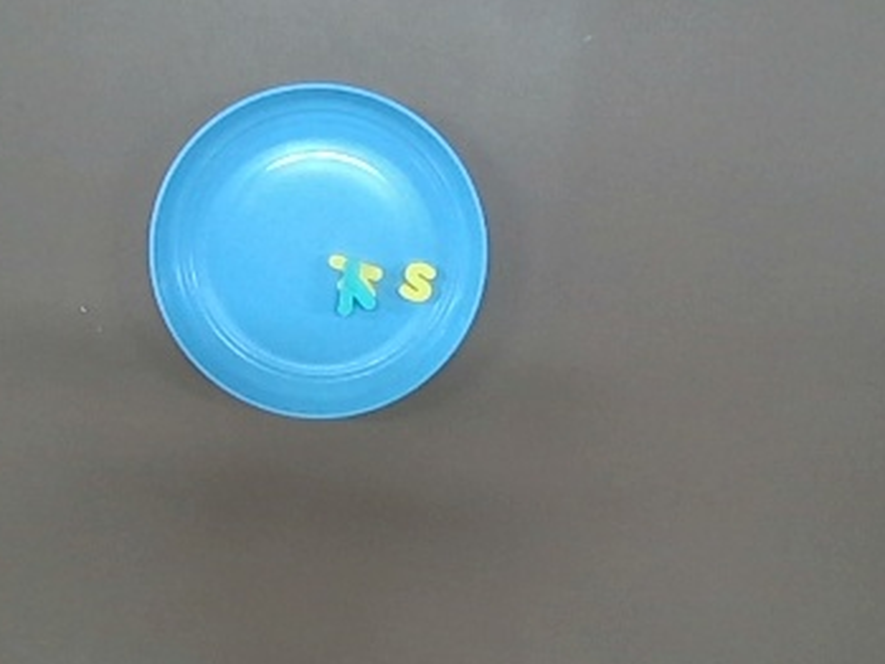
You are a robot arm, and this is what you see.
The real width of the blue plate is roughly 197 millimeters.
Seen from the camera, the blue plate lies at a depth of 595 millimeters.
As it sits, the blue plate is 21 millimeters tall.
